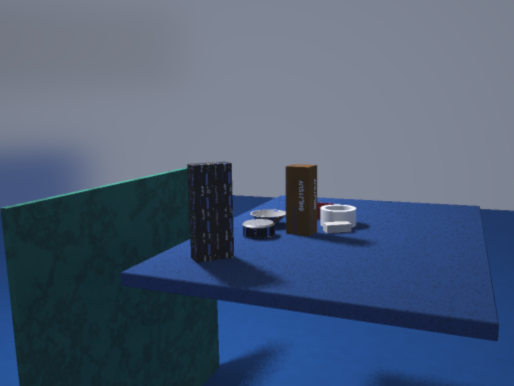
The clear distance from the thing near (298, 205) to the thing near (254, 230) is 31 millimeters.
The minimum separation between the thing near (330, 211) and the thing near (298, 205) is 62 millimeters.
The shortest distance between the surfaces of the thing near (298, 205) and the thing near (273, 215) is 39 millimeters.
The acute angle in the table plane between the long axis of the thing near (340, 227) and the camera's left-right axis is 10°.
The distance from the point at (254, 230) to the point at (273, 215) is 197 millimeters.
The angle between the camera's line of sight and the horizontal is 10°.
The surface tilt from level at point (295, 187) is 90°.
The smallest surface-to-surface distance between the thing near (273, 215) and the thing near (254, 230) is 24 millimeters.
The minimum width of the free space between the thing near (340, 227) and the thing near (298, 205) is 22 millimeters.
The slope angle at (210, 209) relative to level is 90°.
